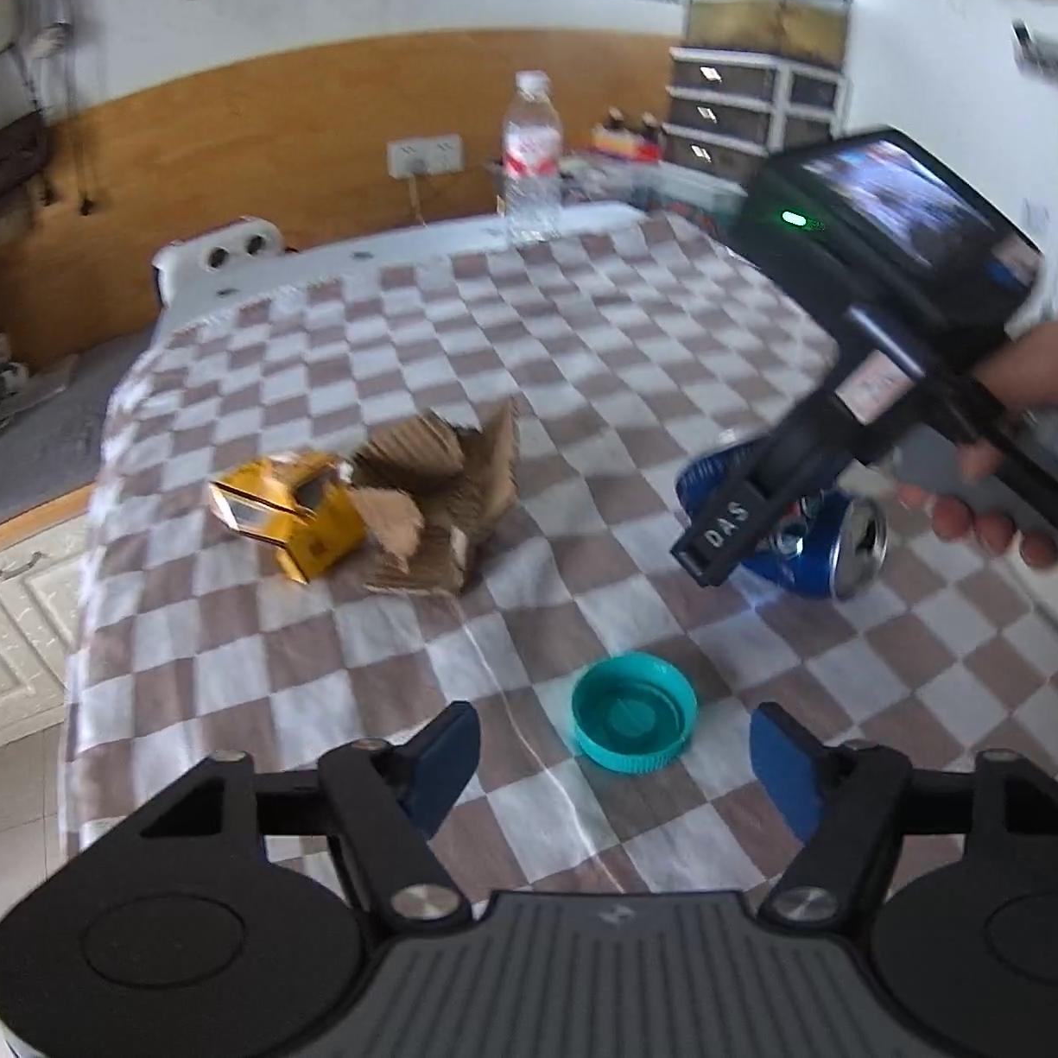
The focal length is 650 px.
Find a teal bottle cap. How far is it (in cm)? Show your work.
Position in the image: (634, 712)
Edges: (570, 714), (698, 714)
Span in the image = 698 - 570 = 128 px
True span ≈ 5.0 cm
Distance from the camera = focal length * true span / span in the image = 650 * 5.0 / 128 = 25.4 cm
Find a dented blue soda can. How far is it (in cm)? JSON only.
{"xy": [796, 540], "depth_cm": 28.9}
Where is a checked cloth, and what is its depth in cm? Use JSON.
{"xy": [408, 628], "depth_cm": 28.6}
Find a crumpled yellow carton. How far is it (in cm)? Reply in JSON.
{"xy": [298, 522], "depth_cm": 30.1}
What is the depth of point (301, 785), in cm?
8.8
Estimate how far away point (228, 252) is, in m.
0.822
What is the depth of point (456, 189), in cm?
127.4
